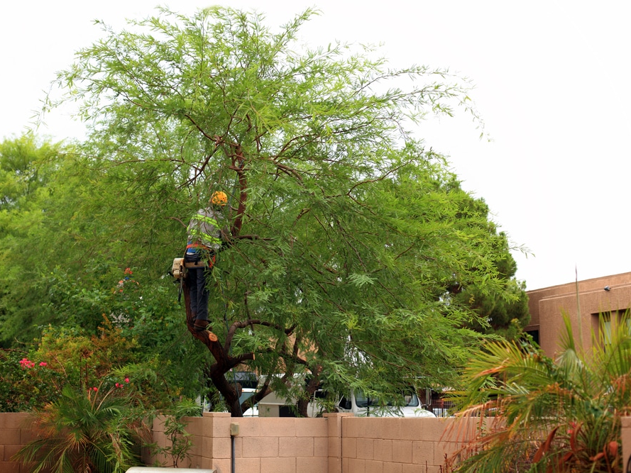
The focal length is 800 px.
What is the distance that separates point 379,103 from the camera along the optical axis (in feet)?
37.7

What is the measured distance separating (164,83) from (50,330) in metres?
4.57

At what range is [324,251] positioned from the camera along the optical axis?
1193 centimetres

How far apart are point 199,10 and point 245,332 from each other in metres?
4.69

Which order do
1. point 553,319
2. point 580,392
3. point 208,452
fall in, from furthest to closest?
point 553,319 > point 208,452 > point 580,392

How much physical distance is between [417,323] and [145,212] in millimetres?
4193

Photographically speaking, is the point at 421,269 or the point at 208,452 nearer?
the point at 208,452

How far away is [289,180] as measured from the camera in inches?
437

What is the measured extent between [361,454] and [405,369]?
99.5 inches

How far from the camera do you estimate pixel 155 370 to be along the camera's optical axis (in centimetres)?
1114

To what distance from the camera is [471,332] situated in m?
12.3

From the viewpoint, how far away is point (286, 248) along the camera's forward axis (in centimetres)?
1093

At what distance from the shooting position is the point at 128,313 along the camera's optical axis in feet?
41.8

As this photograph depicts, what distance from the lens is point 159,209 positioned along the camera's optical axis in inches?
447

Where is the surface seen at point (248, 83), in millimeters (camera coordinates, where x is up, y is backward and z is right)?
(2006, -10407, -882)

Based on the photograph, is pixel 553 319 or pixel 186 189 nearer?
pixel 186 189

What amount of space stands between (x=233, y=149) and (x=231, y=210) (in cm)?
89

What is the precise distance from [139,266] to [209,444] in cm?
412

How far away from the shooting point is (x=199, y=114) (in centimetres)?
1050

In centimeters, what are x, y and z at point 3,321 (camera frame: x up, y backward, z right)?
(-262, -2429, -957)

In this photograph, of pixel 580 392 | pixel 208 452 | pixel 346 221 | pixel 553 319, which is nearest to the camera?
pixel 580 392

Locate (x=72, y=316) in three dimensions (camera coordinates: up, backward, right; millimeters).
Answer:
(-1313, -12965, -3984)

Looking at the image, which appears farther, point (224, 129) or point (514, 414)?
point (224, 129)
